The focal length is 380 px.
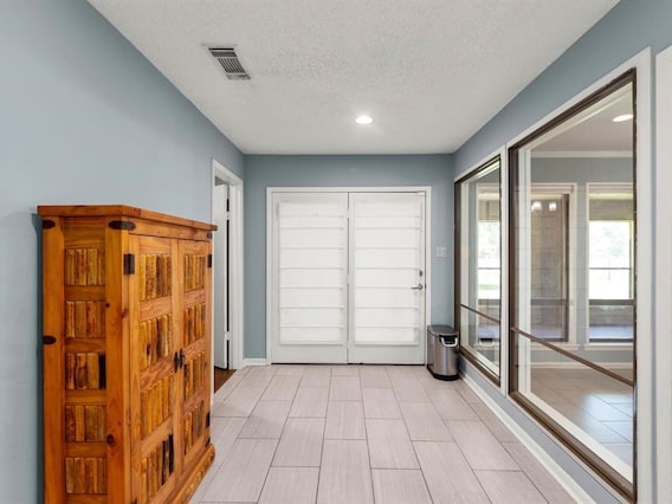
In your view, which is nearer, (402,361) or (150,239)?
(150,239)

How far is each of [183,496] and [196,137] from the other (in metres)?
2.59

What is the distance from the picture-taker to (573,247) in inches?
109

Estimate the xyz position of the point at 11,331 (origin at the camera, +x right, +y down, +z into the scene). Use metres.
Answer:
(-1.20, 0.29, 1.41)

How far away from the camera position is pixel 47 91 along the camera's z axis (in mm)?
1584

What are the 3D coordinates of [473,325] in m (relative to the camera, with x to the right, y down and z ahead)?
(1.51, 0.81, 4.19)

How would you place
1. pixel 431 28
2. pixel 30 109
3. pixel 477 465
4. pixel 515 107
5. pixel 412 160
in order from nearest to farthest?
1. pixel 30 109
2. pixel 431 28
3. pixel 477 465
4. pixel 515 107
5. pixel 412 160

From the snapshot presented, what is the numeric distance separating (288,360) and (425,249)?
221cm

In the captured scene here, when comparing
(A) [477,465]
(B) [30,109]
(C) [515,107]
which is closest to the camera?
(B) [30,109]

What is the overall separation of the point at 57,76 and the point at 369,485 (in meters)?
2.66

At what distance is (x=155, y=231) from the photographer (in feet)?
5.91

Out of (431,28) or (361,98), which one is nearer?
(431,28)

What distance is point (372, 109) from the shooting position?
127 inches

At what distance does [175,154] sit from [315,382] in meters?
2.68

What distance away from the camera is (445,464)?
2541mm

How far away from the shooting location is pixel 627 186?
193 centimetres

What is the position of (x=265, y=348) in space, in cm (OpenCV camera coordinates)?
(-88, 120, 478)

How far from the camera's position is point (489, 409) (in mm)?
3429

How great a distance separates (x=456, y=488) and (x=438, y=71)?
8.59 feet

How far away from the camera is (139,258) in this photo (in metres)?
1.64

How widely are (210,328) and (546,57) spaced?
2.75m

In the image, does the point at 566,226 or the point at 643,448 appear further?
the point at 566,226

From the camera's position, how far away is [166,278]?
1908mm
